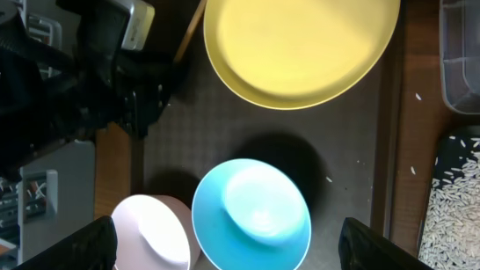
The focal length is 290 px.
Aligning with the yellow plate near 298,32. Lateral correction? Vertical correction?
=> Approximately 2.9 inches right and 1.9 inches up.
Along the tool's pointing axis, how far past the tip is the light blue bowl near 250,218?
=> 7.0 inches.
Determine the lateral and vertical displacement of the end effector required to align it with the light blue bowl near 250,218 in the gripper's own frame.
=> Move the gripper 1.1 inches right and 5.6 inches down.
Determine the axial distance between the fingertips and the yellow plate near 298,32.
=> Around 9.2 inches to go.
